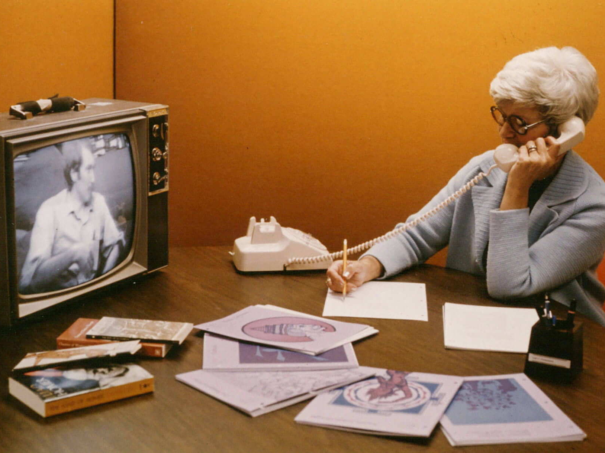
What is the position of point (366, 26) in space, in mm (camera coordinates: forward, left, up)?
(2389, -243, 758)

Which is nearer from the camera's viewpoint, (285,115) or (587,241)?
(587,241)

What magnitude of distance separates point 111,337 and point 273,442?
42 cm

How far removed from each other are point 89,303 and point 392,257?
0.79 m

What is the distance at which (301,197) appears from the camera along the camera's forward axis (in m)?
2.58

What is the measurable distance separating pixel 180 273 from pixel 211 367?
22.0 inches

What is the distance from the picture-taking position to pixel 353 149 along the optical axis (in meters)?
2.52

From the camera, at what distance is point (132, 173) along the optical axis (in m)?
1.50

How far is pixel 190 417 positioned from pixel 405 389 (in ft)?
1.18

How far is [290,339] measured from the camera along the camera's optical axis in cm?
123

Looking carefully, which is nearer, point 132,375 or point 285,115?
point 132,375

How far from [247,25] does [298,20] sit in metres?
0.19

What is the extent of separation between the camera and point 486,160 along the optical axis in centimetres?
185

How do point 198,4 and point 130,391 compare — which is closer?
point 130,391

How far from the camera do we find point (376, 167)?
2.54 m

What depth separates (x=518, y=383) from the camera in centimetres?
111

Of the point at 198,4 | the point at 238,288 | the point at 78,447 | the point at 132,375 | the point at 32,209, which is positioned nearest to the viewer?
the point at 78,447

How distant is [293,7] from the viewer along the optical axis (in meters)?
2.37

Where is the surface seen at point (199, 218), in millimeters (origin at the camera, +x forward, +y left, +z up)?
(2602, 428, 35)

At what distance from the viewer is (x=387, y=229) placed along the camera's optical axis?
2.60 m

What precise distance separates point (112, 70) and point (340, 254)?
4.20 ft

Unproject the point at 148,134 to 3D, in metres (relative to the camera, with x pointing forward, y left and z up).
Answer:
(1.49, 0.37, 0.22)

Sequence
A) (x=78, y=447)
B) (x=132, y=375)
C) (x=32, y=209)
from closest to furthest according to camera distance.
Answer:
1. (x=78, y=447)
2. (x=132, y=375)
3. (x=32, y=209)
